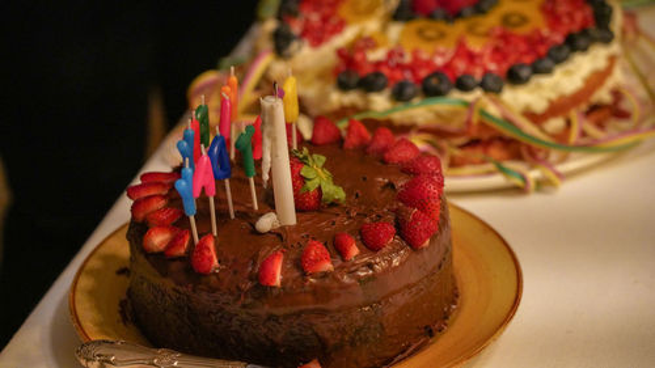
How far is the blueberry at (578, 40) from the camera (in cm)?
128.6
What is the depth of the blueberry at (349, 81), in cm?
125.3
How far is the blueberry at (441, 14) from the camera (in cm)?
132.4
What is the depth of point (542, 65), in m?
1.248
